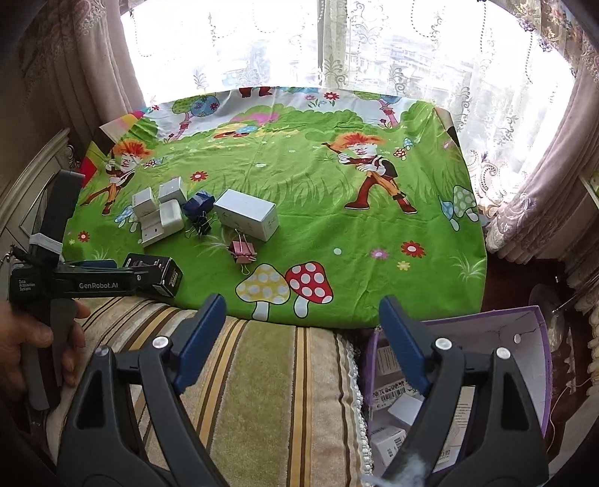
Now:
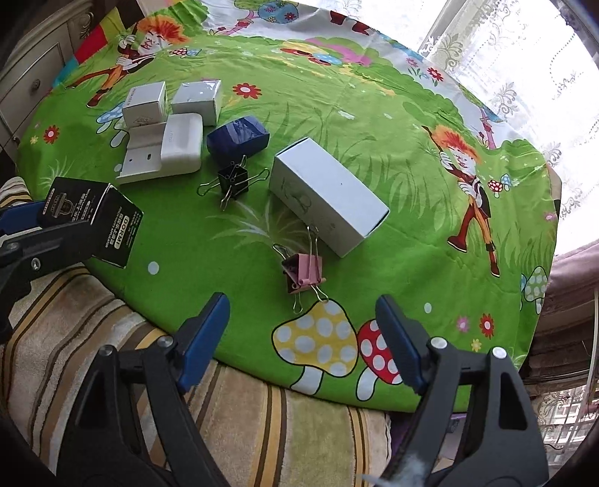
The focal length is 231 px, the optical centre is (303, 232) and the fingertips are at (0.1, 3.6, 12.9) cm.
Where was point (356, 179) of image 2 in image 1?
[259, 199]
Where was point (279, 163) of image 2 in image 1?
[216, 206]
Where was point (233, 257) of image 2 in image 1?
[209, 260]
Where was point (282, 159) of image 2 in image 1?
[217, 204]
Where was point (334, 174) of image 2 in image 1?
[241, 199]
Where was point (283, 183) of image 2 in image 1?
[223, 216]
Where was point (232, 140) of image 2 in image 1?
[195, 206]
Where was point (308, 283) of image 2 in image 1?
[242, 253]
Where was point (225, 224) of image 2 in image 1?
[203, 247]
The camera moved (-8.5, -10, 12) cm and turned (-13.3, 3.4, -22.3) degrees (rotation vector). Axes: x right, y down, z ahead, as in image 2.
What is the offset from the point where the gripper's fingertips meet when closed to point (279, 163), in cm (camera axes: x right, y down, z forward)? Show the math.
In image 1: (216, 206)
Lens distortion: too large to triangulate
Depth by eye ≈ 15.5 cm
Right of the camera ≈ -1.6 cm
Down from the camera ≈ -4.8 cm
Offset = (right, down, depth) − fingertips = (-1.6, -4.8, 15.5) − (0.1, 3.6, 12.9) = (-1.7, -8.4, 2.6) cm
Between the fingers? no
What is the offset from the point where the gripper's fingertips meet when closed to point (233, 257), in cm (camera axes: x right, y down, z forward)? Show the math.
In image 1: (209, 260)
Lens distortion: small
Without the rotation = (209, 260) rotated by (13.3, -3.4, 22.3) degrees = (198, 165)
Disparity in y = 165 − 257 = -92 px
Pixels from centre = 165 − 232 = -67 px
Depth = (focal length × move down − pixels from centre × move ahead) ÷ disparity = (231 × (-10) − (-67) × 12) ÷ (-92) = (-2310 − (-804)) ÷ (-92) = -1506 ÷ (-92) = 16.4 cm
Right of the camera ≈ -5.2 cm
Down from the camera ≈ 1.8 cm
Offset = (right, down, depth) − fingertips = (-5.2, 1.8, 16.4) − (0.1, 3.6, 12.9) = (-5.3, -1.8, 3.5) cm
Between the fingers? no
